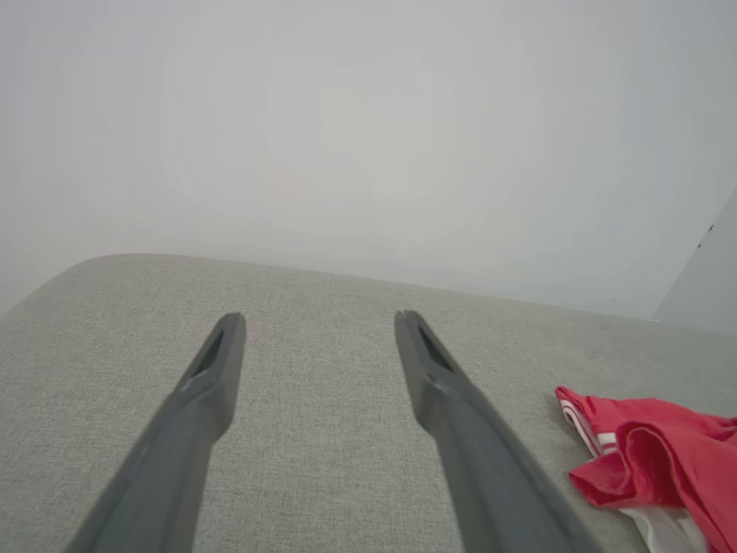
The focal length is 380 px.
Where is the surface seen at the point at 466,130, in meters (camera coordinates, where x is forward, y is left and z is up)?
(0.592, -0.149, 0.226)

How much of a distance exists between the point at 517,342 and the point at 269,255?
1.385 ft

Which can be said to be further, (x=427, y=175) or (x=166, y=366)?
(x=427, y=175)

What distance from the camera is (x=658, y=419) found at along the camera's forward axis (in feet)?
0.991

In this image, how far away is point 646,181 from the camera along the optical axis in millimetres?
681

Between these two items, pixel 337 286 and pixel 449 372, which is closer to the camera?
pixel 449 372

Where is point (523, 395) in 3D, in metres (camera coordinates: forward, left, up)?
(0.345, -0.133, -0.103)

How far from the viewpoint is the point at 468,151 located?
0.610 meters

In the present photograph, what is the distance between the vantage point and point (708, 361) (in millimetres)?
436

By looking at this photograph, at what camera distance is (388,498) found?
24.3 cm

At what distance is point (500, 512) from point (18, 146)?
2.517ft

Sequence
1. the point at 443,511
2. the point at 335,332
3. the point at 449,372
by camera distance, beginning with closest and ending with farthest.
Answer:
the point at 449,372 < the point at 443,511 < the point at 335,332

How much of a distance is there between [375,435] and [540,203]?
54.4cm

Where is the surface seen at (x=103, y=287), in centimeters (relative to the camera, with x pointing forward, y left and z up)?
(37.5, 28.9, -1.3)

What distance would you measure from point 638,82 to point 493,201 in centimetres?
26.5

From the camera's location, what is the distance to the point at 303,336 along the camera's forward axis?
1.207ft

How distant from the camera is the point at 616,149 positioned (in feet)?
2.101

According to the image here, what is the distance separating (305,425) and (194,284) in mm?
226

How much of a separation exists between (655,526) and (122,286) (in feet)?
1.605

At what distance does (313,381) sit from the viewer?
12.50 inches

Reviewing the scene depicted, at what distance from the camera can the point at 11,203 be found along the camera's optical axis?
21.69 inches

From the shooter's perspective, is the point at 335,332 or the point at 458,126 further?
the point at 458,126

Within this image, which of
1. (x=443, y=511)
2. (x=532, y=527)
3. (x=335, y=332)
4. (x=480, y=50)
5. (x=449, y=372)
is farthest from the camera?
(x=480, y=50)
